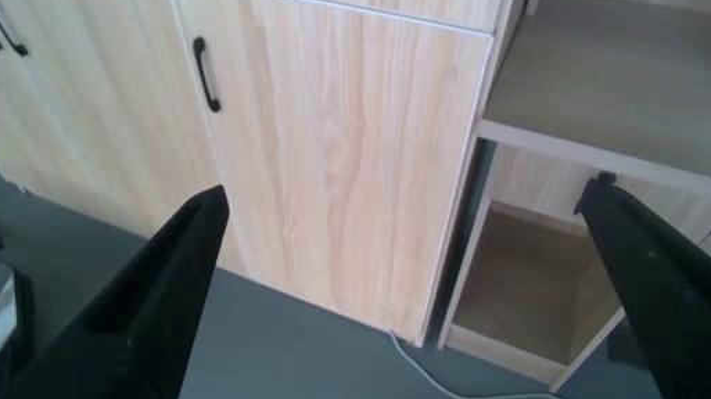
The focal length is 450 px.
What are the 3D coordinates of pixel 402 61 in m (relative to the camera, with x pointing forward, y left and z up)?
(0.568, -0.058, 0.169)

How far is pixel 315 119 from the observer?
68.8 cm

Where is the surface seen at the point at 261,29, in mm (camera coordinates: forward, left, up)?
(616, 126, 225)

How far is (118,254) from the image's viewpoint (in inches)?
50.25

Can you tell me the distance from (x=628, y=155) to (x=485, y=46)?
215 millimetres

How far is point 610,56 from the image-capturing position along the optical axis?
683mm

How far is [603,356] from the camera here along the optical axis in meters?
1.059

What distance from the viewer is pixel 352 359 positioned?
41.98 inches

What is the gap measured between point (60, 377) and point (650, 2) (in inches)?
38.76

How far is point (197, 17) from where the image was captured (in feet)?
2.111

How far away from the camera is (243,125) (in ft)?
2.477

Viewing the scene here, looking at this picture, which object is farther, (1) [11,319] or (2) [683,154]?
(1) [11,319]

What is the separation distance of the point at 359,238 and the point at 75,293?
86.2cm

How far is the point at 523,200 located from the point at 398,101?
0.228 meters

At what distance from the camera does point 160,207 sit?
1066 millimetres

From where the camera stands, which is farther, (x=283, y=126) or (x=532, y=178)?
(x=283, y=126)

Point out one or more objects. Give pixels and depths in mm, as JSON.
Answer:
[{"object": "cabinet door", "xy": [331, 140], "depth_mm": 702}]
